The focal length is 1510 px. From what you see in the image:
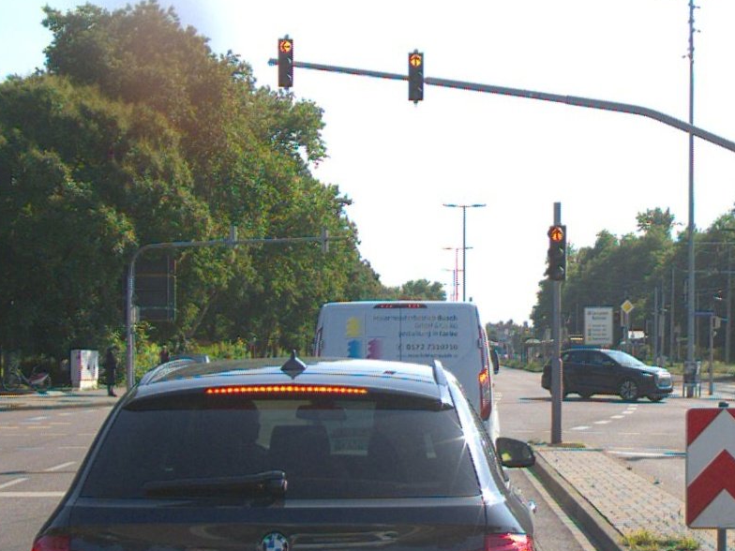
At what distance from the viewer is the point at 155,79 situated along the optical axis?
63.1 meters

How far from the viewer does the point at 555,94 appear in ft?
88.6

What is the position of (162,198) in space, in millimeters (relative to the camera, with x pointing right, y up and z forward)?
(-7921, 2849, 59304)

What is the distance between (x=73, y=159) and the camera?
58341 mm

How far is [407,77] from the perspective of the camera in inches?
1066

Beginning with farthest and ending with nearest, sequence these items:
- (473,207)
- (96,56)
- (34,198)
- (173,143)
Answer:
1. (473,207)
2. (96,56)
3. (173,143)
4. (34,198)

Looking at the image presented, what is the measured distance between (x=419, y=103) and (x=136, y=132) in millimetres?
35893

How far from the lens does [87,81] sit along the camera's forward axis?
65.9m

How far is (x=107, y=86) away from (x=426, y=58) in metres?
37.9

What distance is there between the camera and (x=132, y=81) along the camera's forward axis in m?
64.1

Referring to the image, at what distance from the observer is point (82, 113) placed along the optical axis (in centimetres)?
5870

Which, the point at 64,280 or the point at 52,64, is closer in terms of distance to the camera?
the point at 64,280

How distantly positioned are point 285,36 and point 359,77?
1.49 metres

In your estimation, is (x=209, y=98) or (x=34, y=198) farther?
(x=209, y=98)

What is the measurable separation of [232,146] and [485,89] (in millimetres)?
42701

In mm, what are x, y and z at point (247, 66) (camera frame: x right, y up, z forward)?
(-5428, 9086, 69882)

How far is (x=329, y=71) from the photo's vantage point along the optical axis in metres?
27.2

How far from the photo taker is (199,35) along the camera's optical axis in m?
68.5

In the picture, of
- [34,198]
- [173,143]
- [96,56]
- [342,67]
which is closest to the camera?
[342,67]

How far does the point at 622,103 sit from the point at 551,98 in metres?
1.28

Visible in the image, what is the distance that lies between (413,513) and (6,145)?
53.7m

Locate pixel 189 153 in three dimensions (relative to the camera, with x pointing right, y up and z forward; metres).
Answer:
(-7.73, 5.05, 66.62)

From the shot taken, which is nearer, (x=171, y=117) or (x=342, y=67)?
(x=342, y=67)
